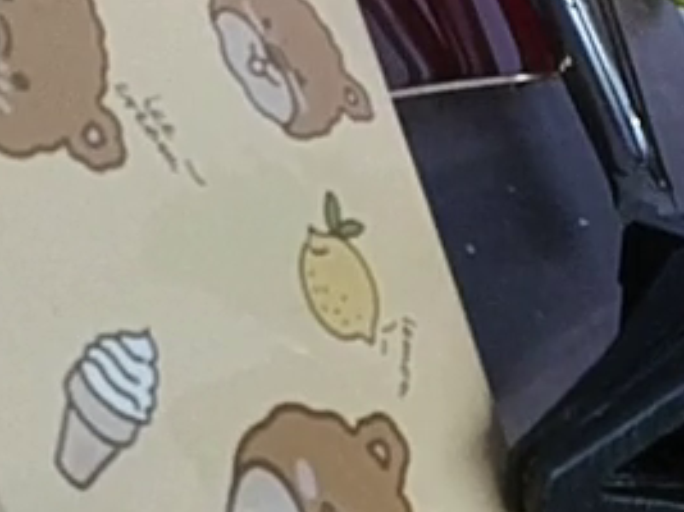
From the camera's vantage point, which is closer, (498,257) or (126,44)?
(126,44)

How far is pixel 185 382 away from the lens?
0.388 ft

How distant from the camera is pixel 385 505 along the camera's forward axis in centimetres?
14.1

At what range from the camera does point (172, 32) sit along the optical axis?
13.7 cm

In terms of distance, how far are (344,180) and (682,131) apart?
458 mm

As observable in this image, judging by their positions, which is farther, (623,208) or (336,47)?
(623,208)

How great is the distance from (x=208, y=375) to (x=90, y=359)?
0.067 feet

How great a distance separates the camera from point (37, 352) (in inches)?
3.96

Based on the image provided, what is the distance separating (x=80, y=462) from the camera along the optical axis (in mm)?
100

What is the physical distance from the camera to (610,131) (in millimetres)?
335

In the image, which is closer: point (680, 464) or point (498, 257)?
point (680, 464)

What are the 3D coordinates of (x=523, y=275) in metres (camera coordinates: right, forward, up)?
(0.066, 0.311, -0.007)

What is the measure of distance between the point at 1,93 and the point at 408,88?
0.192 m

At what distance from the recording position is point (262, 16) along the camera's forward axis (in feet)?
0.514

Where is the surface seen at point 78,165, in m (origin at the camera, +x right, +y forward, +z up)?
(-0.036, 0.115, 0.013)

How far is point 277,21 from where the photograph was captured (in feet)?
0.524

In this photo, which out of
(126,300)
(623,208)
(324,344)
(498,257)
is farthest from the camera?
(623,208)

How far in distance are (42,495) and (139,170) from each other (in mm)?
50

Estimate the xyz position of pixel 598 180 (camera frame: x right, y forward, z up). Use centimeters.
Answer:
(12.0, 39.8, 3.8)

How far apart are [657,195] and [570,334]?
72 mm

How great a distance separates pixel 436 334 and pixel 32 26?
0.094m

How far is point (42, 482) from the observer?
3.74 inches

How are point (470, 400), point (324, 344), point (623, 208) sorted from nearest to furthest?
point (324, 344), point (470, 400), point (623, 208)
